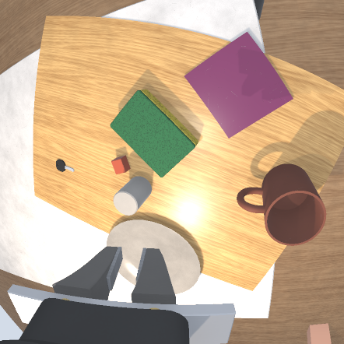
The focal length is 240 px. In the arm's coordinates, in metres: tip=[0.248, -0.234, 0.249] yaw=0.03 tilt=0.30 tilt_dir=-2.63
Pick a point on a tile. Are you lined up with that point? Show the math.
Tile: at (239, 85)
Where the gripper would land: (204, 142)
Error right in the image ≈ 0.046 m
Error up in the image ≈ 0.087 m
Image right, in the arm's axes = (cos(yaw), sin(yaw)) = (cos(0.03), sin(0.03)) = (1.000, 0.030)
Image up, in the arm's axes = (-sin(yaw), cos(yaw)) = (-0.030, 1.000)
Move = error right × image right + error up × image up = 0.046 × (1.000, 0.030) + 0.087 × (-0.030, 1.000) = (0.043, 0.088) m
New position = tip + move = (0.248, -0.234) + (0.043, 0.088) = (0.291, -0.146) m
Distance to move = √(0.043² + 0.088²) = 0.098 m
Lined up (within 0.02 m)? 0.098 ≥ 0.02, so no
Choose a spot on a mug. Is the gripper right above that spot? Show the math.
Mug: at (291, 210)
Where the gripper would land: (204, 142)
Error right in the image ≈ 0.145 m
Error up in the image ≈ -0.088 m
Image right, in the arm's axes = (cos(yaw), sin(yaw)) = (cos(0.03), sin(0.03)) = (1.000, 0.030)
Image up, in the arm's axes = (-sin(yaw), cos(yaw)) = (-0.030, 1.000)
Move = error right × image right + error up × image up = 0.145 × (1.000, 0.030) + (-0.088) × (-0.030, 1.000) = (0.148, -0.084) m
New position = tip + move = (0.248, -0.234) + (0.148, -0.084) = (0.396, -0.318) m
Distance to move = √(0.148² + (-0.084)²) = 0.170 m
Lined up (within 0.02 m)? 0.170 ≥ 0.02, so no
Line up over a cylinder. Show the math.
Cylinder: at (132, 195)
Where the gripper would land: (204, 142)
Error right in the image ≈ -0.091 m
Error up in the image ≈ -0.071 m
Image right, in the arm's axes = (cos(yaw), sin(yaw)) = (cos(0.03), sin(0.03)) = (1.000, 0.030)
Image up, in the arm's axes = (-sin(yaw), cos(yaw)) = (-0.030, 1.000)
Move = error right × image right + error up × image up = -0.091 × (1.000, 0.030) + (-0.071) × (-0.030, 1.000) = (-0.089, -0.074) m
New position = tip + move = (0.248, -0.234) + (-0.089, -0.074) = (0.159, -0.308) m
Distance to move = √((-0.089)² + (-0.074)²) = 0.116 m
Lined up to begin with (within 0.02 m)? 0.116 ≥ 0.02, so no
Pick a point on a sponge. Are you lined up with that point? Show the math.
Sponge: at (153, 132)
Where the gripper would land: (204, 142)
Error right in the image ≈ -0.067 m
Error up in the image ≈ 0.017 m
Image right, in the arm's axes = (cos(yaw), sin(yaw)) = (cos(0.03), sin(0.03)) = (1.000, 0.030)
Image up, in the arm's axes = (-sin(yaw), cos(yaw)) = (-0.030, 1.000)
Move = error right × image right + error up × image up = -0.067 × (1.000, 0.030) + 0.017 × (-0.030, 1.000) = (-0.068, 0.015) m
New position = tip + move = (0.248, -0.234) + (-0.068, 0.015) = (0.180, -0.219) m
Distance to move = √((-0.068)² + 0.015²) = 0.070 m
Lined up (within 0.02 m)? 0.070 ≥ 0.02, so no
